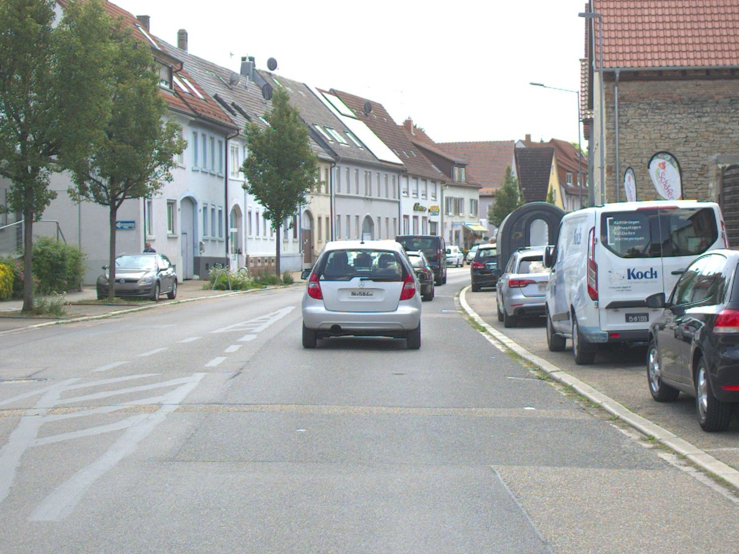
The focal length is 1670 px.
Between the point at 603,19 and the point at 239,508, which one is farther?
the point at 603,19

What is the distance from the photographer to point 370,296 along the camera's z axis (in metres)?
23.7

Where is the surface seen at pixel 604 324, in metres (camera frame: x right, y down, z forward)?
(2.85, 0.57, 20.25)

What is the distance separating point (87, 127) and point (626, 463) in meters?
28.5

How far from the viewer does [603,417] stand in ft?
51.8

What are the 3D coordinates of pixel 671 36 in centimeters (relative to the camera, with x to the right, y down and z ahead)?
(985, -779, 5448)

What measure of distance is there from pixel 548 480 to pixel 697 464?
153 cm

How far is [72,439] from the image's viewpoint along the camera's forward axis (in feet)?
43.0

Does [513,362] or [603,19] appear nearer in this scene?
[513,362]

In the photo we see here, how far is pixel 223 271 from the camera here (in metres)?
63.0

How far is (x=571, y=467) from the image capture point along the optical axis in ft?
38.4

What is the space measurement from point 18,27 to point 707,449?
28495 millimetres

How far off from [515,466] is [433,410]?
418 cm

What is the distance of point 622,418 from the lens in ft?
50.7

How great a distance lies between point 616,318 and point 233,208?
178ft

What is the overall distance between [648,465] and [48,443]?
4537mm

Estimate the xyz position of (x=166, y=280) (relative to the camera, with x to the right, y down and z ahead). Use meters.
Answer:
(-5.94, 0.10, 48.91)

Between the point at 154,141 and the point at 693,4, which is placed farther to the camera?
the point at 693,4

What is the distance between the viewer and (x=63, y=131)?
38835 millimetres

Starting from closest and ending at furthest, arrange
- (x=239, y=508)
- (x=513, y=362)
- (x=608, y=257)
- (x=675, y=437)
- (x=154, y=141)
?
(x=239, y=508)
(x=675, y=437)
(x=608, y=257)
(x=513, y=362)
(x=154, y=141)

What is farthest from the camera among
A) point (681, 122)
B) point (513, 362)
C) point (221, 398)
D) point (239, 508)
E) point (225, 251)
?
point (225, 251)

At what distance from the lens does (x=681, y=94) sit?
177ft

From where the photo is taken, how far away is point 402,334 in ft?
78.1
